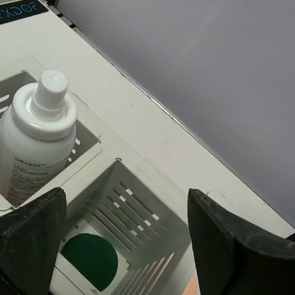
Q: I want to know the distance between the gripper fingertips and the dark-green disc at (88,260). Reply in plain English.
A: Around 5.1 in, I'd say.
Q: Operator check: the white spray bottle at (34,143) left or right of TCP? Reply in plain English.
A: Should be left.
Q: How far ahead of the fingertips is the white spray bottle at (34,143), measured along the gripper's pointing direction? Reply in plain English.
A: The white spray bottle at (34,143) is 0.8 in ahead.
